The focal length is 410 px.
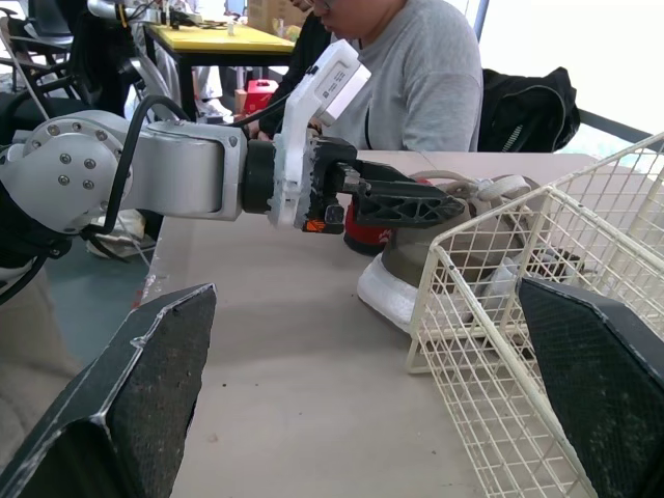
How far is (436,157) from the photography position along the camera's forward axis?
0.706 metres

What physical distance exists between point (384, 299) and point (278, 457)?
0.439 ft

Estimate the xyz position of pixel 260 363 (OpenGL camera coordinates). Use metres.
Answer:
(-0.048, -0.077, -0.282)

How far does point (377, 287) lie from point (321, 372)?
0.078m

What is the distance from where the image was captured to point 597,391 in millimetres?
71

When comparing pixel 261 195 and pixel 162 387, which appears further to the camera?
pixel 261 195

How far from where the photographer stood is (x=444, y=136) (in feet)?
2.496

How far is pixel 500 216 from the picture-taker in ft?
0.788

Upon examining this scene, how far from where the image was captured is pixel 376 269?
32.2cm

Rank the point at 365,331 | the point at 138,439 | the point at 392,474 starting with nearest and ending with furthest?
the point at 138,439 < the point at 392,474 < the point at 365,331

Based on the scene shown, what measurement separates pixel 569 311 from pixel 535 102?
0.861 metres

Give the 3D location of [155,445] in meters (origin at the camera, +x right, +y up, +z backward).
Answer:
(-0.030, -0.033, -0.068)

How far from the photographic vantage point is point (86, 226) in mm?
252

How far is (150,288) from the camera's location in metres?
0.335

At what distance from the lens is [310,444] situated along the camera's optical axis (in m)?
0.238

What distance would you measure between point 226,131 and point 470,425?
0.237 meters

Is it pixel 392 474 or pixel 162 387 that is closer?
pixel 162 387

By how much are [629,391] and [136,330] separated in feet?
0.271

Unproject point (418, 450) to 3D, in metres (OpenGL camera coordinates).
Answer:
(0.053, -0.118, -0.240)

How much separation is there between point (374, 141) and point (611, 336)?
83.9 centimetres

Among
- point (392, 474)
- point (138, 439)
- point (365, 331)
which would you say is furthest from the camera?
point (365, 331)

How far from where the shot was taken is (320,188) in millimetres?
255

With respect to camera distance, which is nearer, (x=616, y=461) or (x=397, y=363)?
(x=616, y=461)
